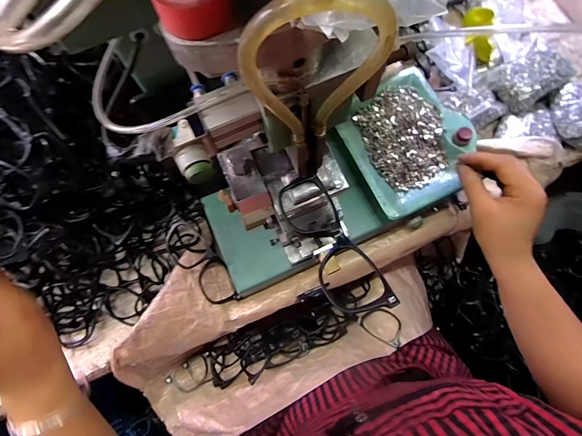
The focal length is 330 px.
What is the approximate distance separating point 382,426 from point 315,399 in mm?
177

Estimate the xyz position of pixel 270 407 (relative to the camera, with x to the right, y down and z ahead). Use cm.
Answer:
(-2.9, 27.6, 48.5)

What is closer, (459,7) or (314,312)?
(314,312)

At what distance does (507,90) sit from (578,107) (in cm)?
9.9

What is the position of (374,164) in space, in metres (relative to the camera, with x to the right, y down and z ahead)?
(0.111, -0.072, 0.443)

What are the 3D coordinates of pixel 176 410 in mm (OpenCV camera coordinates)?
(-183, 307, 530)

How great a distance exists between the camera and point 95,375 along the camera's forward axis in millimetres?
444

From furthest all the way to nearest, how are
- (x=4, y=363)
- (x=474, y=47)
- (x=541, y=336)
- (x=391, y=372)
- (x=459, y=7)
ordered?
(x=459, y=7), (x=474, y=47), (x=391, y=372), (x=541, y=336), (x=4, y=363)

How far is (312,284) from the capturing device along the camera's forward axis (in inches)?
17.99

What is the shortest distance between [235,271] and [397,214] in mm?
219

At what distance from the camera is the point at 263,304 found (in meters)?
0.452

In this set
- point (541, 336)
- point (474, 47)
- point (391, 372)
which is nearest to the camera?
point (541, 336)

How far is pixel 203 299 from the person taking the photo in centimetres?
44.1

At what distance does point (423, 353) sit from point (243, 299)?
0.298 m

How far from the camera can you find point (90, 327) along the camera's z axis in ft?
1.496

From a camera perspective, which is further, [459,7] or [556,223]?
[556,223]

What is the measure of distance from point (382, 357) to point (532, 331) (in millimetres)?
212

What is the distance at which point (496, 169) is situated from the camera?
0.362 meters

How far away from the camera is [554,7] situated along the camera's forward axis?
23.37 inches

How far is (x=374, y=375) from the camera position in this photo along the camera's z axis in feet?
1.499

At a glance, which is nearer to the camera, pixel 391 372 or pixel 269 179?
pixel 269 179

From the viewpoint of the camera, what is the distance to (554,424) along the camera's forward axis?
0.844 ft

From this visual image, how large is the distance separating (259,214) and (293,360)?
308 mm
